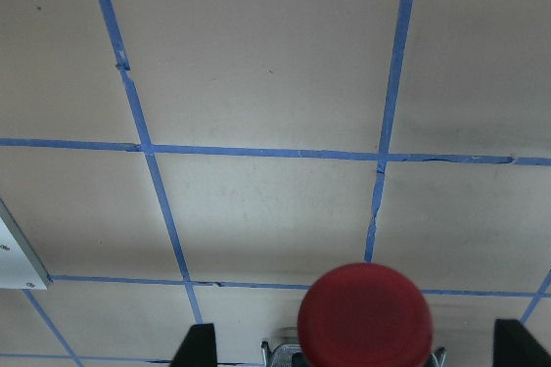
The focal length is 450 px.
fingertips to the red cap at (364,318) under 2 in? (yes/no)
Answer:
Yes
